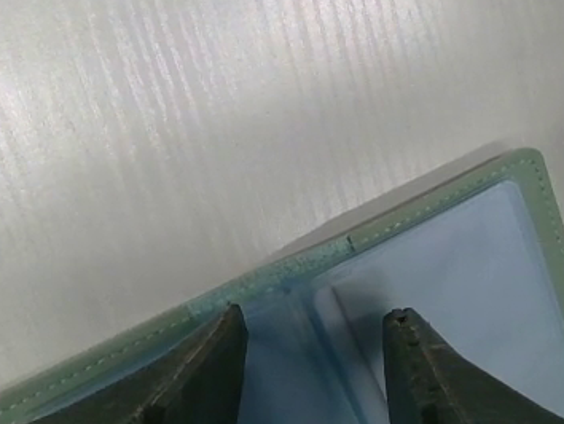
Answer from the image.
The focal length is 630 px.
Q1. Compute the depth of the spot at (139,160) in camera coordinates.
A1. 14.9 cm.

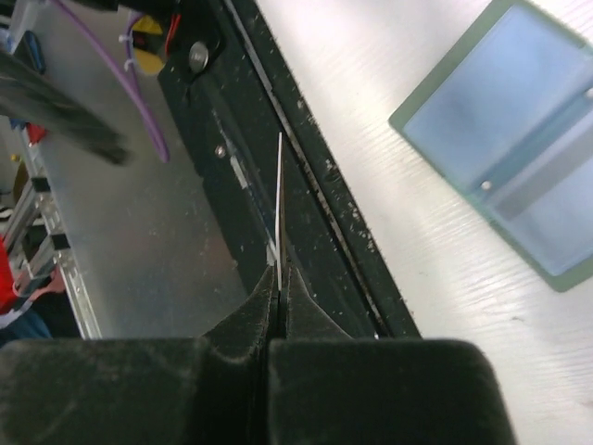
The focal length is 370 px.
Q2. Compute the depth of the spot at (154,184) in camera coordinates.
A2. 46.3 cm.

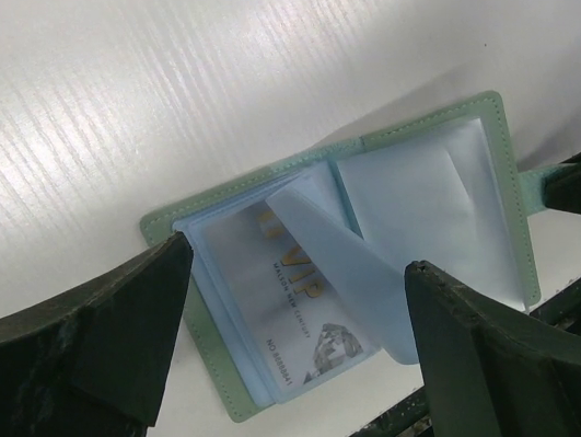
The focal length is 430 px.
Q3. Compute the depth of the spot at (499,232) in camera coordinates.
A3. 18.7 cm.

